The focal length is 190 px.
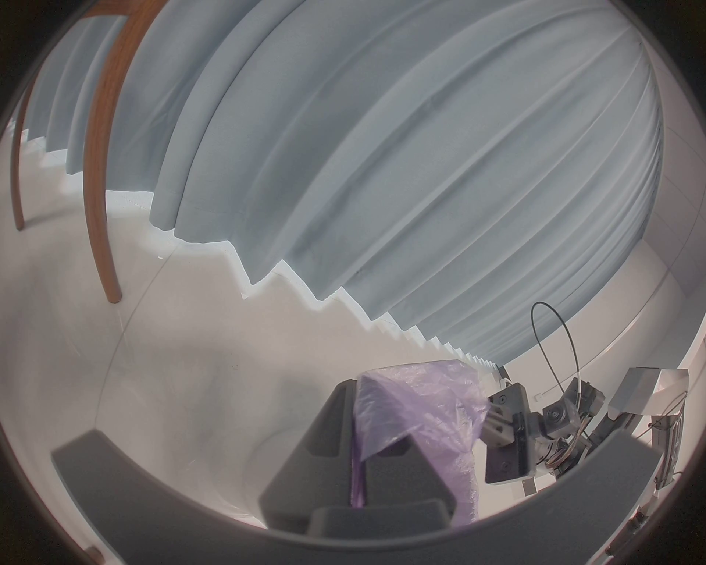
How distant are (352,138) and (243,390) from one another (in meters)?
0.428

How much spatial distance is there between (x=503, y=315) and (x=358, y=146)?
110.1 centimetres

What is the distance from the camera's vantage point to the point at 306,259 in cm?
47.6

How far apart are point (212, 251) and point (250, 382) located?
309 millimetres

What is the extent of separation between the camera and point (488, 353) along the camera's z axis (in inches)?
52.40

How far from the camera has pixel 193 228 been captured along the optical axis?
12.04 inches

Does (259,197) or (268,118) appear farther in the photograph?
(259,197)

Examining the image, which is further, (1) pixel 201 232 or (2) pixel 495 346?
(2) pixel 495 346

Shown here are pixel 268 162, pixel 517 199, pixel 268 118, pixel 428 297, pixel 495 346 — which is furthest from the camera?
pixel 495 346

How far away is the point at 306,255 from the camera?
472 millimetres

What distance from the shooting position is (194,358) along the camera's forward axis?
241 millimetres

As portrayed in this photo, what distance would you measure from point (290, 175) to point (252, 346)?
1.064ft

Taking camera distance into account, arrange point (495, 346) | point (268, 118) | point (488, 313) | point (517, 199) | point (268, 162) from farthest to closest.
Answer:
point (495, 346)
point (488, 313)
point (517, 199)
point (268, 162)
point (268, 118)

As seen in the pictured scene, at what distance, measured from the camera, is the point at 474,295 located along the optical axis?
684mm

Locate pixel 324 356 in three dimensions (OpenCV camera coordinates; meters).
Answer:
(-0.066, 0.177, 0.442)

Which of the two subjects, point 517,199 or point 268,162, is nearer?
point 268,162

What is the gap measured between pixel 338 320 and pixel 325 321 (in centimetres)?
5.2

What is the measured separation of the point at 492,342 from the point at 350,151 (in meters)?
1.486

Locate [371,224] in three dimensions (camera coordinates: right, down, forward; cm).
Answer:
(4.1, -12.4, 39.4)

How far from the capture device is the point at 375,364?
1.783 feet

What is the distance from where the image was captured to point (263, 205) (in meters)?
0.341

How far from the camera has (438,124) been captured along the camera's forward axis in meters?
0.286

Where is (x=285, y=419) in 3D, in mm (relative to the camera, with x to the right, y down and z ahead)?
(-119, 241, 283)
